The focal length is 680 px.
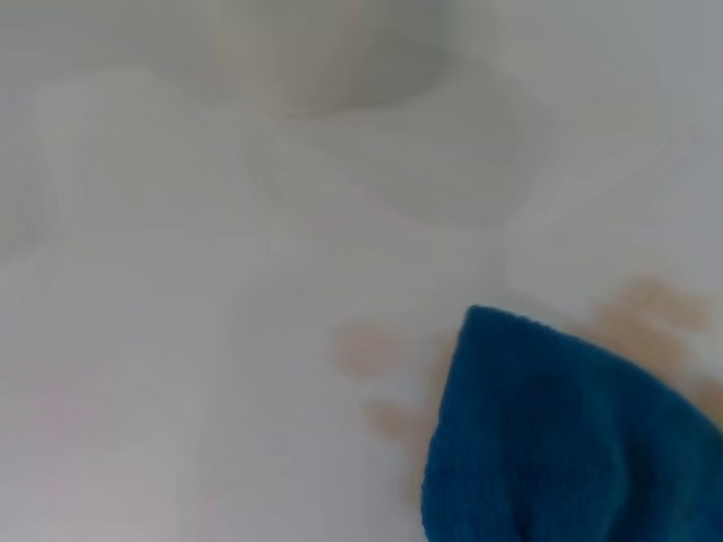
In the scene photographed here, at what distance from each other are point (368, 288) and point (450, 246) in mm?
35

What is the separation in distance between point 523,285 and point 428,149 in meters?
0.064

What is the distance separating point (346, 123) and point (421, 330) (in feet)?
0.282

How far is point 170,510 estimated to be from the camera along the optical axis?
0.235 m

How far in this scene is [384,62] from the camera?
10.67 inches

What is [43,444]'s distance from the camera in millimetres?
238

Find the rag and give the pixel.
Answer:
[566, 439]

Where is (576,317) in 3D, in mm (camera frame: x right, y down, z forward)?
(77, 17, 256)

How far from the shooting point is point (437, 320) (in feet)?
0.832

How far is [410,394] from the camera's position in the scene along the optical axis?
0.247m

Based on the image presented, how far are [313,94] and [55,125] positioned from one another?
0.098 metres

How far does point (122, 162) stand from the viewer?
10.18 inches

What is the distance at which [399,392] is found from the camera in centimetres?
24.6

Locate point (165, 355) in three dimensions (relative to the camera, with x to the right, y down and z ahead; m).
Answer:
(-0.072, 0.029, 0.244)

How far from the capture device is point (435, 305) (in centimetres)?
25.5
